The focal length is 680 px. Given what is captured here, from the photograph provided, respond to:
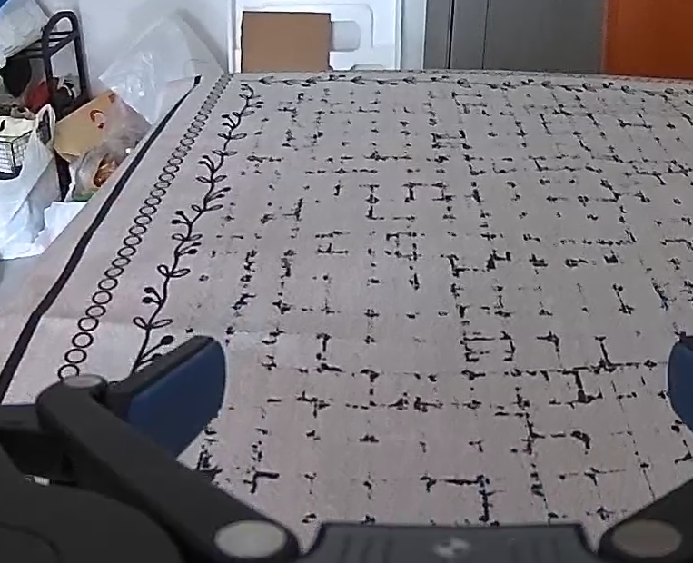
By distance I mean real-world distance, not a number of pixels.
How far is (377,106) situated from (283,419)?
331 millimetres

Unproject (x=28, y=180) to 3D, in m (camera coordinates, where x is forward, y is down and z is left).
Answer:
(1.550, -0.223, 0.803)

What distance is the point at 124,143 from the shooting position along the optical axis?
5.538ft

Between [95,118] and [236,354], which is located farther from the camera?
[95,118]

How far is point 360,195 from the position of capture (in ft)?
1.390

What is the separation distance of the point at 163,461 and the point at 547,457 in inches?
8.48

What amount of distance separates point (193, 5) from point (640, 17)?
1356mm

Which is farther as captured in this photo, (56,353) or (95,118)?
(95,118)

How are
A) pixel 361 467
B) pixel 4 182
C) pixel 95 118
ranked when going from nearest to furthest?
pixel 361 467 → pixel 4 182 → pixel 95 118

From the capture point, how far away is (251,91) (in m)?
0.570

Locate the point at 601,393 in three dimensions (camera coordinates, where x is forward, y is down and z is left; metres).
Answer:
(0.287, 0.053, -0.113)

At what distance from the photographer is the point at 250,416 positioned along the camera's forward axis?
0.283 metres

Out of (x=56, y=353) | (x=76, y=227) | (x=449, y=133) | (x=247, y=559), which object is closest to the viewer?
(x=247, y=559)

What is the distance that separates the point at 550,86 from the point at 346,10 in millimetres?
1269

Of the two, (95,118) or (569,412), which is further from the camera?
(95,118)

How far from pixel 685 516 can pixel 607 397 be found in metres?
0.239

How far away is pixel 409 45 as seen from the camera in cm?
177.3

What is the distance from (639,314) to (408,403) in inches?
5.29

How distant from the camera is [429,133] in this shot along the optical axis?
1.625 ft

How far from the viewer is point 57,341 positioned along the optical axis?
12.47 inches

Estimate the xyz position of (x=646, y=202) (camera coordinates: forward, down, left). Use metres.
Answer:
(0.405, -0.048, -0.193)

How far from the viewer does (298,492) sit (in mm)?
252

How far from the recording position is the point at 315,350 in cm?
31.6
